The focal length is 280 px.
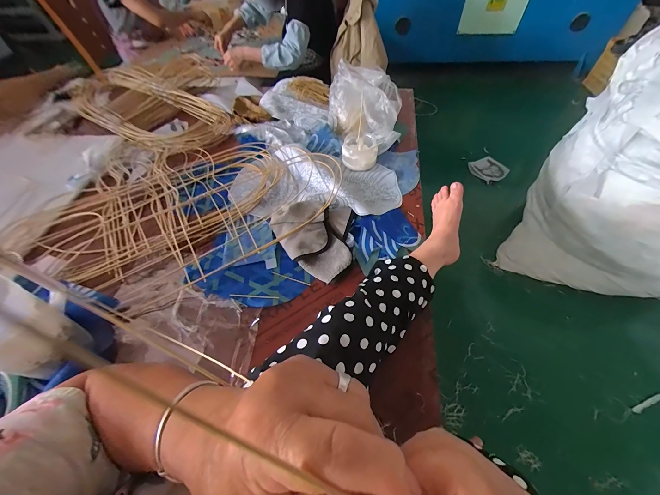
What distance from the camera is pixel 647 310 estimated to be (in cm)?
128.2

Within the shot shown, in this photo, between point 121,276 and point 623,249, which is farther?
point 623,249

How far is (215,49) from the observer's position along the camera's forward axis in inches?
57.63

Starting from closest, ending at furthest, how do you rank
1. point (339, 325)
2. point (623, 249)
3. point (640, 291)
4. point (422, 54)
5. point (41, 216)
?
point (339, 325), point (41, 216), point (623, 249), point (640, 291), point (422, 54)

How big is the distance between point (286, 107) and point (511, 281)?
5.071 feet

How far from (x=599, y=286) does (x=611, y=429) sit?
57.6 cm

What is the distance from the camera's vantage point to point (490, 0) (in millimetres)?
1971

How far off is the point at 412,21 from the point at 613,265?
6.975 feet

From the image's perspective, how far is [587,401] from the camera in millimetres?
1087

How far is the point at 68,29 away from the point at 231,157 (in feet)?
5.58

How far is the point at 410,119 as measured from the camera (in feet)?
3.34

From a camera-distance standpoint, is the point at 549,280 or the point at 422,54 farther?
the point at 422,54

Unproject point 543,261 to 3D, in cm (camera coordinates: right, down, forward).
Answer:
(98.7, 6.5, 128.1)

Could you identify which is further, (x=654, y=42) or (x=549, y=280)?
(x=549, y=280)

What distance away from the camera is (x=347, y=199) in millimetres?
785

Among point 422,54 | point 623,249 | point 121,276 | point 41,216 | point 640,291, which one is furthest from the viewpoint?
point 422,54

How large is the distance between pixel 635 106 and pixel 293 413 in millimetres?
1332

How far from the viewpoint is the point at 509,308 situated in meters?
1.58

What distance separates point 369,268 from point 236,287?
0.34 meters

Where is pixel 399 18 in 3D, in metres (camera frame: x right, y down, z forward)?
(0.529, -1.757, 2.120)

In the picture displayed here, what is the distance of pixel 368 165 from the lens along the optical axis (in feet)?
2.86

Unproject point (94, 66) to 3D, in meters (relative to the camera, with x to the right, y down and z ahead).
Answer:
(-1.732, -1.337, 2.040)

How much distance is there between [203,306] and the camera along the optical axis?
0.66 meters
